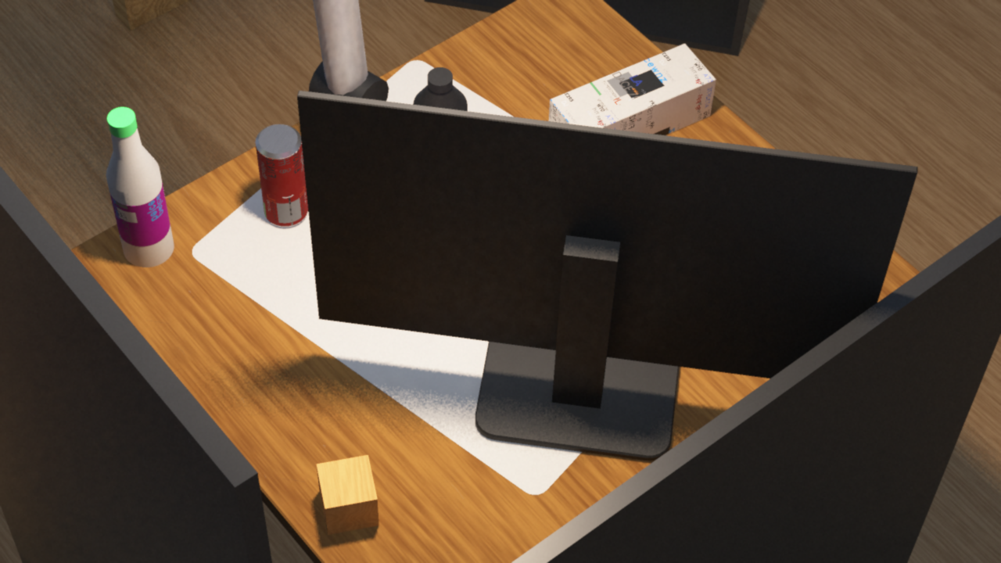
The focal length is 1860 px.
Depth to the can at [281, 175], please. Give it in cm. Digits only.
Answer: 216
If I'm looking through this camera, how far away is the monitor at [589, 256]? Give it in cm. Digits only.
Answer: 186
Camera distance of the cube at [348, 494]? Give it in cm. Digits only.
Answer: 195
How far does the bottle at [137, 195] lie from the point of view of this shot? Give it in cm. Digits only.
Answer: 209
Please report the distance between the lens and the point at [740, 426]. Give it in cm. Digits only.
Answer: 180
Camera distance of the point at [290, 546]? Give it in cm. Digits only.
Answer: 291
